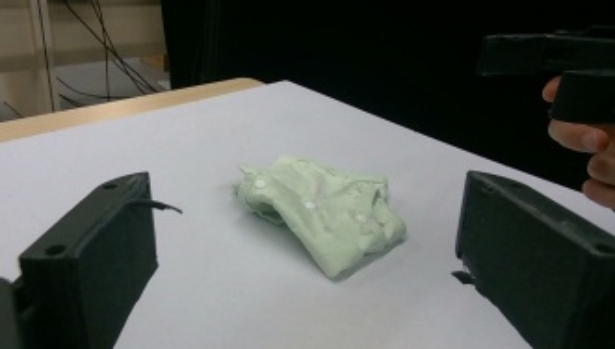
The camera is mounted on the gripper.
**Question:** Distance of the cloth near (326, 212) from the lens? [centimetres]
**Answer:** 34.3

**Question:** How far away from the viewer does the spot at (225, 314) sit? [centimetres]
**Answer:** 26.2

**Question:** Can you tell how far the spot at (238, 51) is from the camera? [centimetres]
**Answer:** 147.7

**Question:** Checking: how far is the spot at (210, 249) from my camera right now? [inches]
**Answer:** 12.3

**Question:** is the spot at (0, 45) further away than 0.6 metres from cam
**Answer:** yes

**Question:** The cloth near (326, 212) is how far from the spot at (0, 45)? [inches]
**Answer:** 63.4

